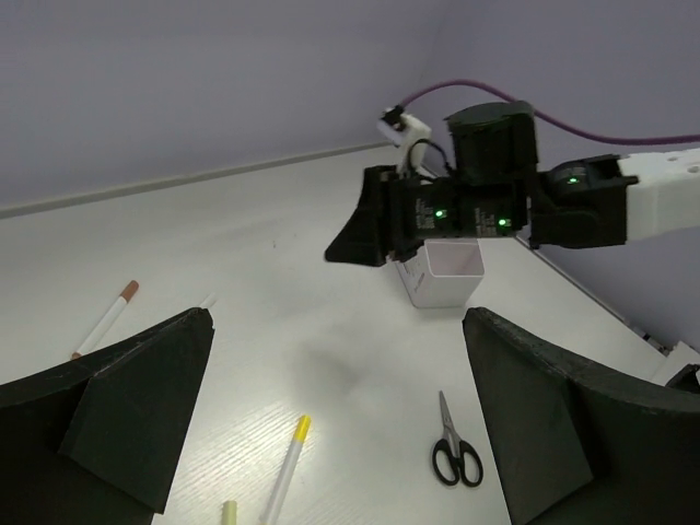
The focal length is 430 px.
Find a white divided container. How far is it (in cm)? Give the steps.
Pixel: (441, 278)
Edges: (401, 275), (484, 272)
Size in pixels = √((484 - 401)² + (275 - 272)²) = 83 px
Actual size ≈ 12.4 cm
Distance from the camera = focal length · actual size / size in pixels = 430 · 12.4 / 83 = 64.2 cm
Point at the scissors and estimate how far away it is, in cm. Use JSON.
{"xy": [451, 445], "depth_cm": 49.5}
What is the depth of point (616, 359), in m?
0.677
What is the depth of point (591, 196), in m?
0.344
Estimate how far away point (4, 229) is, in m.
0.555
